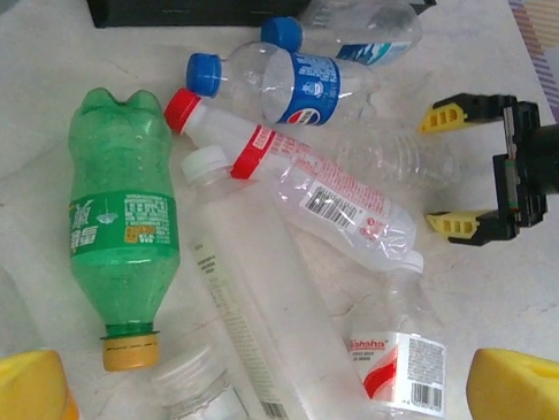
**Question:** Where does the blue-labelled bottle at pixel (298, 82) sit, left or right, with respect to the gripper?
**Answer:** Hmm, right.

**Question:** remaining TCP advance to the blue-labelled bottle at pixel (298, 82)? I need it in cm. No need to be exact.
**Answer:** The blue-labelled bottle at pixel (298, 82): 27 cm.

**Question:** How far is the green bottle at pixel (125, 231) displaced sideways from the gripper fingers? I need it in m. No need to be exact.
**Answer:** 0.07 m left to line up with the green bottle at pixel (125, 231).

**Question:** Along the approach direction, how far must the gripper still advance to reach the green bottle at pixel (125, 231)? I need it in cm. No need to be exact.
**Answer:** 14 cm ahead.

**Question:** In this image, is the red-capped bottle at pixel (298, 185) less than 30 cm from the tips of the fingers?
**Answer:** yes

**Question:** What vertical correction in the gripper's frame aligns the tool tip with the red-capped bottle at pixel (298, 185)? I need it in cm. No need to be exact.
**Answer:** The up/down move of the end effector in its own frame that lines it up with the red-capped bottle at pixel (298, 185) is 5 cm down.

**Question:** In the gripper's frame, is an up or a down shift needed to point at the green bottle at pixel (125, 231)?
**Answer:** To aim directly at the green bottle at pixel (125, 231), the end effector must shift, in its own frame, down.

